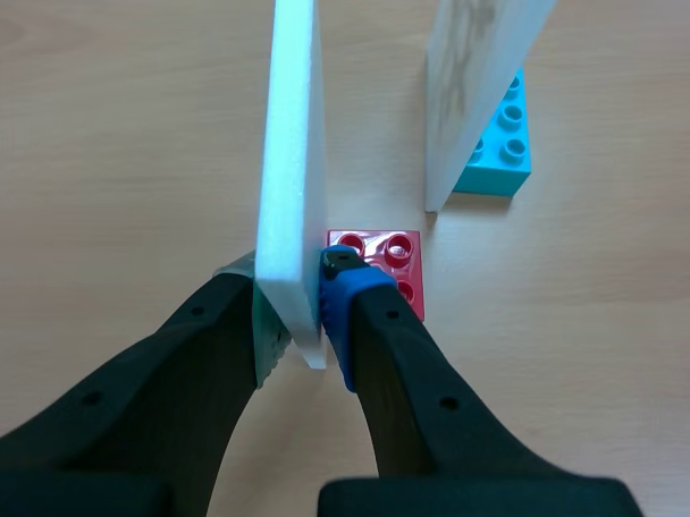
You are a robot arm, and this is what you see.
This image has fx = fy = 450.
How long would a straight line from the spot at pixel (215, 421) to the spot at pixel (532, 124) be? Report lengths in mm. 193 mm.
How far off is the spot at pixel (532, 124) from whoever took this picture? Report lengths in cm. 21 cm.
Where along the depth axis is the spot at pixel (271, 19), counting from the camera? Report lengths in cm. 23 cm.
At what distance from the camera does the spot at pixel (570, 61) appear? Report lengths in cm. 22 cm.
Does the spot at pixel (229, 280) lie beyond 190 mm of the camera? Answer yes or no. No.
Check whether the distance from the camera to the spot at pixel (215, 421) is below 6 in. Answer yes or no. Yes.
